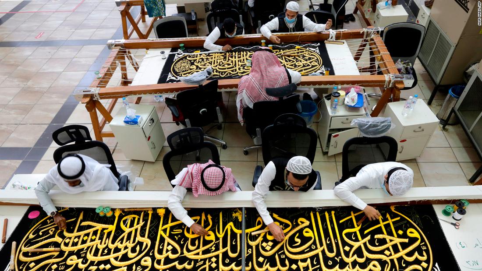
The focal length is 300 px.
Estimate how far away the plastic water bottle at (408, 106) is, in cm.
326.6
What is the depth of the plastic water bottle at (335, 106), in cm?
337.3
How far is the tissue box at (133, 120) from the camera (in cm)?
341.8
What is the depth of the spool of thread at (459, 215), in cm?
210.7
